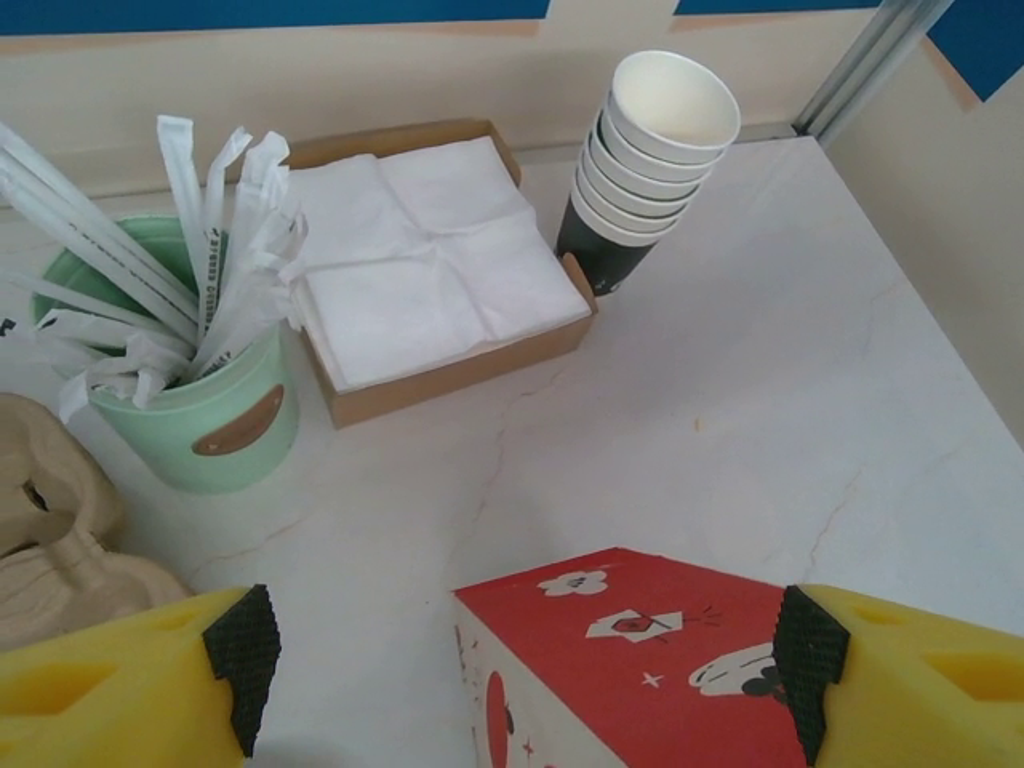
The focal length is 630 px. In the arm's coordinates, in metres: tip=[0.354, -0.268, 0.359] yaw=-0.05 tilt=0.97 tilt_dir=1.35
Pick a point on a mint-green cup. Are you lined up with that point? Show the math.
Mint-green cup: at (212, 436)
Going straight down, the gripper lands at: (392, 698)
Offset right in the picture ≈ -0.110 m
Offset up in the picture ≈ 0.123 m
Picture right, in the arm's axes = (cos(yaw), sin(yaw)) = (cos(-0.05), sin(-0.05)) = (0.999, -0.050)
Picture up, in the arm's axes = (-sin(yaw), cos(yaw)) = (0.050, 0.999)
Move = offset right × picture right + offset up × picture up = -0.110 × (0.999, -0.050) + 0.123 × (0.050, 0.999) = (-0.104, 0.128) m
New position = tip + move = (0.354, -0.268) + (-0.104, 0.128) = (0.250, -0.140) m
Distance to move = √((-0.104)² + 0.128²) = 0.165 m
Lined up (within 0.02 m)? 0.165 ≥ 0.02, so no
